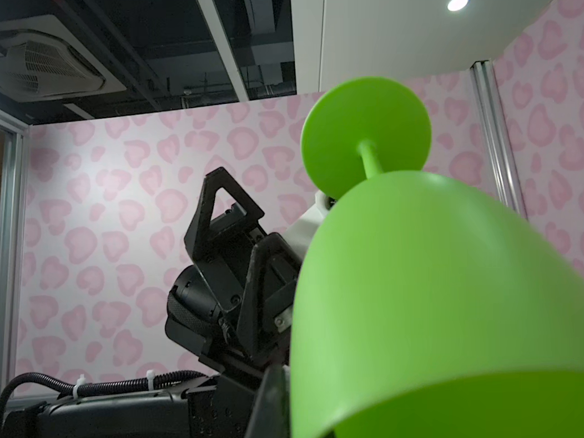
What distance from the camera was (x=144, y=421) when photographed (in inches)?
14.63

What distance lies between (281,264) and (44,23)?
2689 millimetres

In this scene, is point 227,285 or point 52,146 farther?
point 52,146

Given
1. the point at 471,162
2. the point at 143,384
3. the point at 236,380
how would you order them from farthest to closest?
1. the point at 471,162
2. the point at 143,384
3. the point at 236,380

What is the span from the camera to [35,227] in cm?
80.6

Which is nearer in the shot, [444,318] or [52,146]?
[444,318]

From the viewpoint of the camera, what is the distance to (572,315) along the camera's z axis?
0.067 meters

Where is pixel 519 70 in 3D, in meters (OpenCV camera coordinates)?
(0.435, -0.268, 0.693)

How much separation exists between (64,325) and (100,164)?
0.321 m

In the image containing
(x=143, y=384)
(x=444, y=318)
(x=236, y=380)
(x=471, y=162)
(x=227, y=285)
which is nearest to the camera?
(x=444, y=318)

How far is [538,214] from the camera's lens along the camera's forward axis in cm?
70.2

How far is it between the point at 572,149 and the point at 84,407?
2.463 feet

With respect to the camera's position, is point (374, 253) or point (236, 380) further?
point (236, 380)

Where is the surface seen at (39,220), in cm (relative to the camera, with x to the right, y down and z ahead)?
(-54.9, 0.0, 80.7)

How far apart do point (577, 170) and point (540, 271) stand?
26.26 inches

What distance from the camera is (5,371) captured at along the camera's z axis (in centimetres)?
75.2

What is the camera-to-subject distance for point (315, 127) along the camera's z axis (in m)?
0.205

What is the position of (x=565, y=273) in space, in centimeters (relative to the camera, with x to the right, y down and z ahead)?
(5.7, 1.0, 8.0)

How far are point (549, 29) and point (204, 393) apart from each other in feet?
2.382

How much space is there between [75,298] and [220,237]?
643 millimetres

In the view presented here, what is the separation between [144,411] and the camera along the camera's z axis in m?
0.372

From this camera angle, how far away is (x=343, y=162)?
8.41 inches

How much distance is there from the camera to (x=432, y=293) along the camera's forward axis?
70 millimetres
